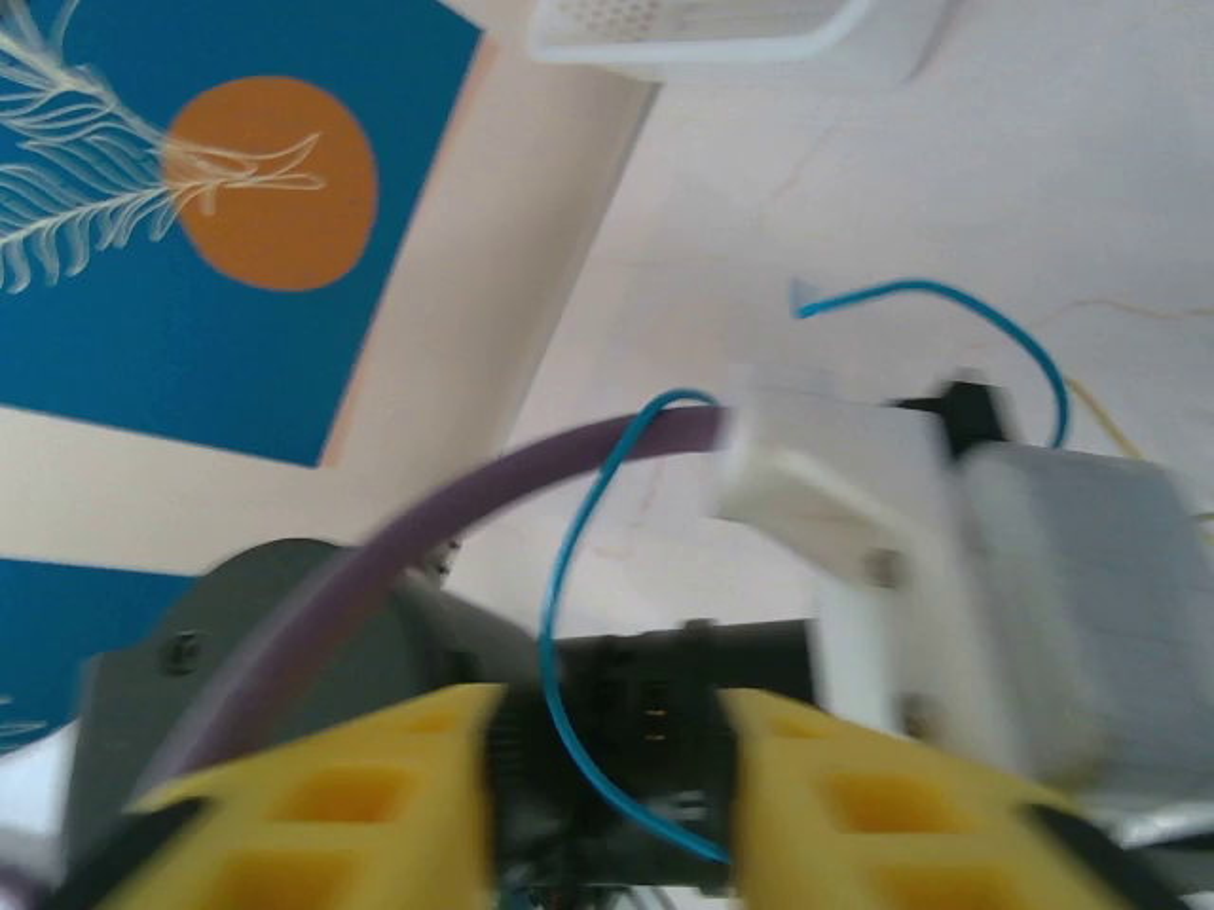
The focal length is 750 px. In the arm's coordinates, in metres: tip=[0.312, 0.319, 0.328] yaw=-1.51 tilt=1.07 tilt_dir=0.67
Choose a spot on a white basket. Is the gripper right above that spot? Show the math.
White basket: at (820, 42)
Spot straight below the gripper: (1170, 719)
Offset right in the image ≈ -0.061 m
Offset up in the image ≈ 0.323 m
Image right, in the arm's axes = (cos(yaw), sin(yaw)) = (cos(-1.51), sin(-1.51)) = (0.061, -0.998)
Image up, in the arm's axes = (-sin(yaw), cos(yaw)) = (0.998, 0.061)
Move = offset right × image right + offset up × image up = -0.061 × (0.061, -0.998) + 0.323 × (0.998, 0.061) = (0.319, 0.081) m
Goal = tip + move = (0.312, 0.319) + (0.319, 0.081) = (0.631, 0.400) m
Distance to move = √(0.319² + 0.081²) = 0.329 m
Lined up (within 0.02 m)? 0.329 ≥ 0.02, so no
